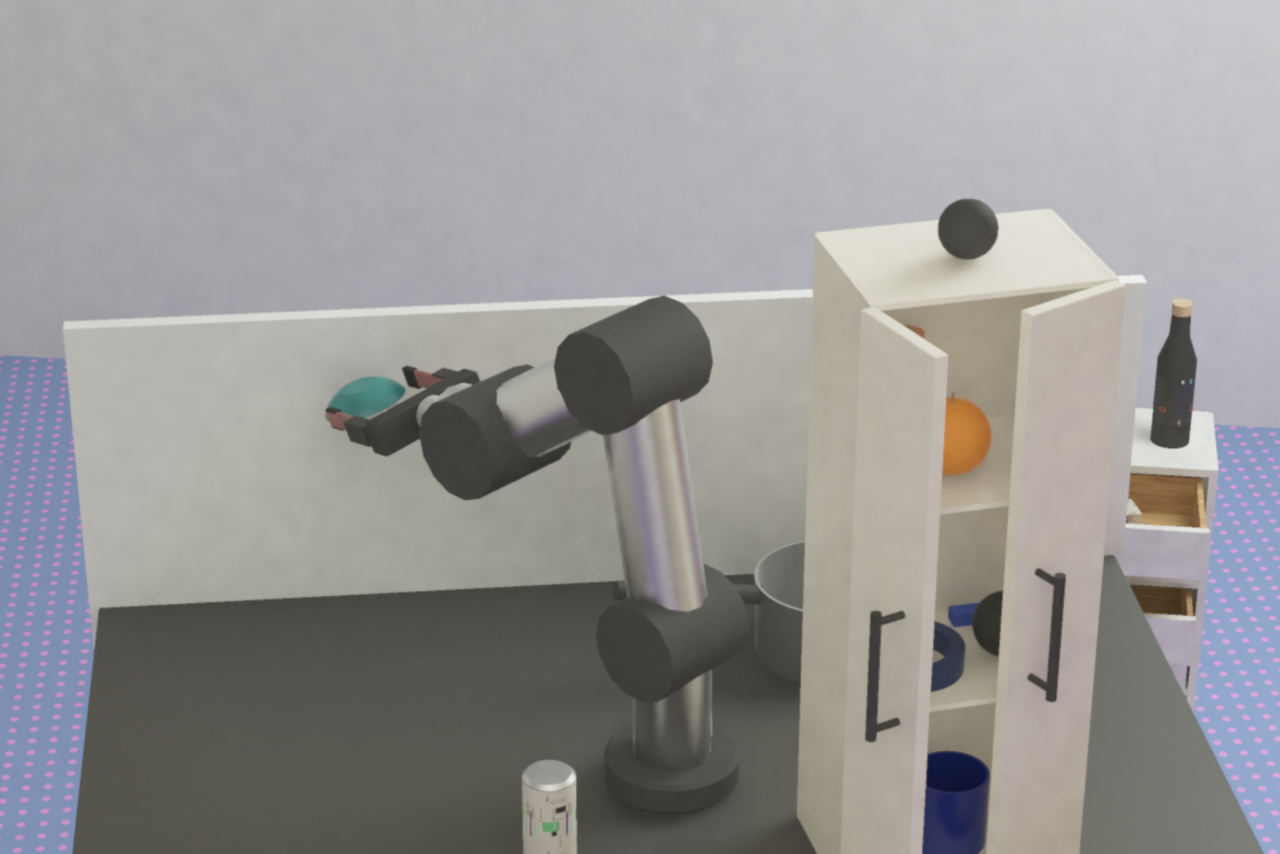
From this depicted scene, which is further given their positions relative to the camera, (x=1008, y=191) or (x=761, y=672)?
(x=1008, y=191)

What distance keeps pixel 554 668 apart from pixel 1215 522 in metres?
2.286

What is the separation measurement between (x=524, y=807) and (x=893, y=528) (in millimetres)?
512

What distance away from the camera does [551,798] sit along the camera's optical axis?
2937 mm

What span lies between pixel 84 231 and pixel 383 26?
0.757m

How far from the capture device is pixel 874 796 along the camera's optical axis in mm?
2855

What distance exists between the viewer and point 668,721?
310.5 centimetres

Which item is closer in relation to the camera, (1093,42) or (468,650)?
(468,650)

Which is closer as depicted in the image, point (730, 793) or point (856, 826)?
point (856, 826)

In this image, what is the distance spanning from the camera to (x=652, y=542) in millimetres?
3027

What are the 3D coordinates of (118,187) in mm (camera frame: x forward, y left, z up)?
(5776, 1007, 463)

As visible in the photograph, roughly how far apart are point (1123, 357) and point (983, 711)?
1.865ft

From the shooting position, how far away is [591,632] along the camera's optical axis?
11.329 ft

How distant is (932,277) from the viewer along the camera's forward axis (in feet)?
8.974

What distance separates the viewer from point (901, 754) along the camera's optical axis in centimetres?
279.2

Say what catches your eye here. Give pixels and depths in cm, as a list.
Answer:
- mug [955,803]: 300.9 cm
- bowl [367,396]: 331.1 cm

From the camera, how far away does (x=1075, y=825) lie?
298.6cm

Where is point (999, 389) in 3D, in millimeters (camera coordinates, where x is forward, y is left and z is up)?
(2952, -355, 37)
